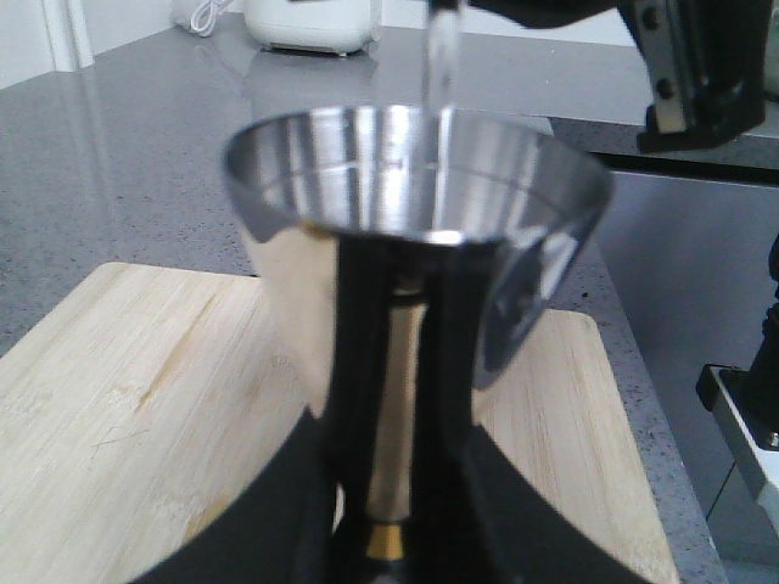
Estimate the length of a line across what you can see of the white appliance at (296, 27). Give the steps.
Actual size ≈ 20.3 cm
Endpoints: (247, 27), (377, 27)
Apparent size = 377 - 247 = 130 px
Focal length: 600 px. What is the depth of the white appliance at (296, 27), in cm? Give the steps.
Depth = focal length * actual size / apparent size = 600 * 20.3 / 130 = 93.7 cm
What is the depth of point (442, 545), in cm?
6.9
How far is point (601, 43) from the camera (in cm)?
124.5
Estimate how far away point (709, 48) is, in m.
0.126
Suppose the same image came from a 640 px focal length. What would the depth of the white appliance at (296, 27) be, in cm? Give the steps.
Depth = focal length * actual size / apparent size = 640 * 20.3 / 130 = 99.9 cm
